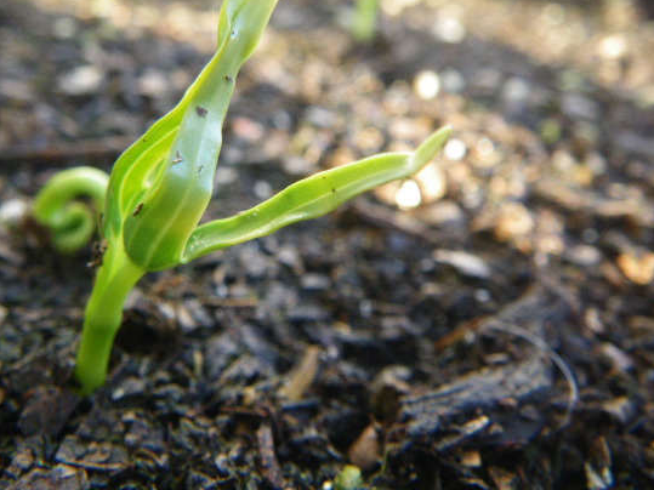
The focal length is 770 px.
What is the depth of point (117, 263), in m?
0.096
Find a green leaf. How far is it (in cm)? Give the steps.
Position in the image: (313, 197)
Endpoints: (185, 250), (447, 138)
Span in pixels = √((447 − 185)² + (250 − 138)²) = 285 px
Actual span ≈ 3.4 cm
Distance = focal length × actual span ÷ span in pixels = 770 × 3.4 ÷ 285 = 9.2 cm
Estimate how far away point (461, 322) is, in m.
0.126
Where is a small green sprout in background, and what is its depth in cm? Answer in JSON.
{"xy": [368, 9], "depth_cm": 20.9}
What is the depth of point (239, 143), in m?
0.162
